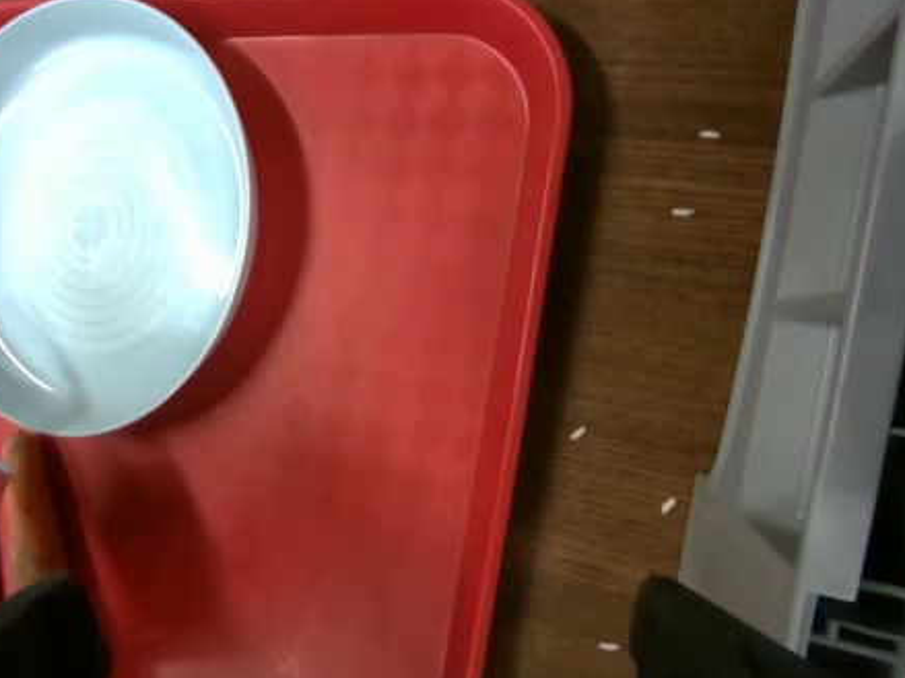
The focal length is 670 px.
1. Is the red tray at column 285, row 516 to the left or right of the gripper in the image?
Left.
2. The red tray at column 285, row 516 stays where it is. Does the light teal bowl at column 87, row 184 need to be moved left or right to reach it?
Right.
3. vertically in the picture, does the red tray at column 285, row 516 go down or up to reach the light teal bowl at column 87, row 184?
Up.
